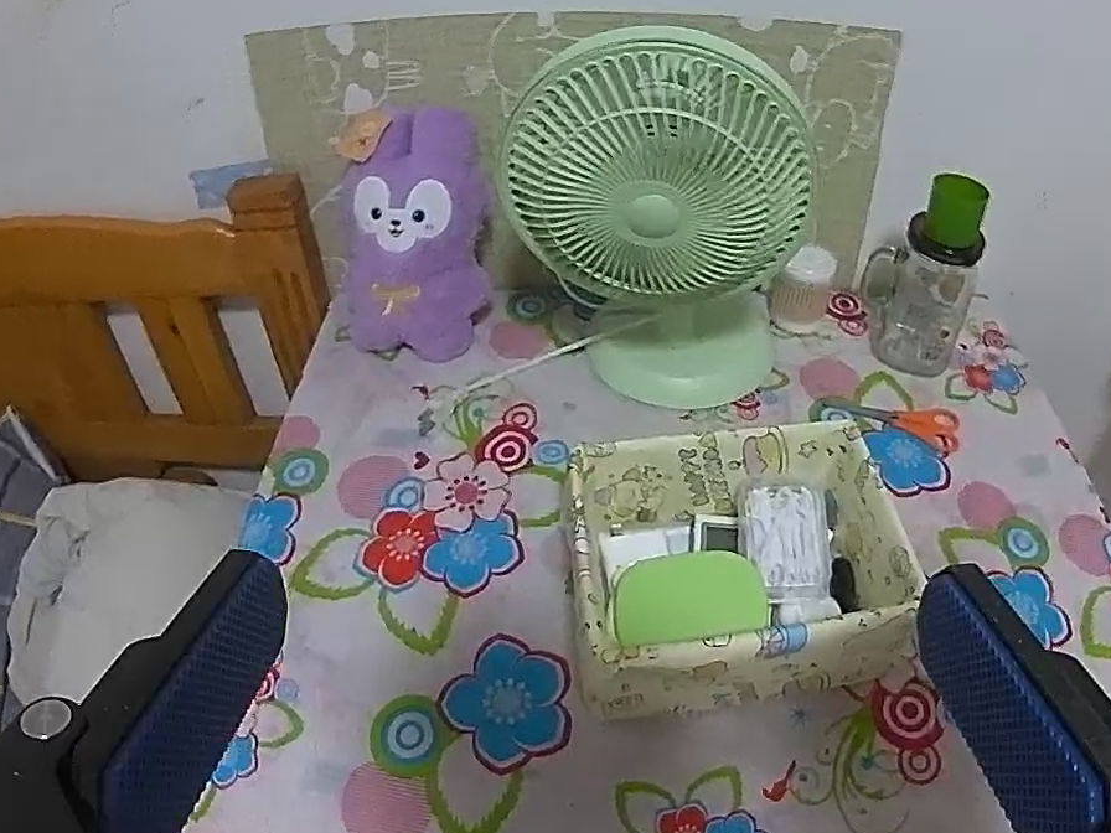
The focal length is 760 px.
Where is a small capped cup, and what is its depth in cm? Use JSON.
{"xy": [806, 289], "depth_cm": 69.7}
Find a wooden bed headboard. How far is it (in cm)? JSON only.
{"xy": [56, 330], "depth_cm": 76.1}
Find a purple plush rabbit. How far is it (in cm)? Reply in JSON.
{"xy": [418, 237], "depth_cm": 63.7}
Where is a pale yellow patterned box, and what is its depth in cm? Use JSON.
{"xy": [744, 665], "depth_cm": 38.3}
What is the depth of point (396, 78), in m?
0.64
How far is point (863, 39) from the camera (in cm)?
62.2
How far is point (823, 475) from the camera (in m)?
0.52
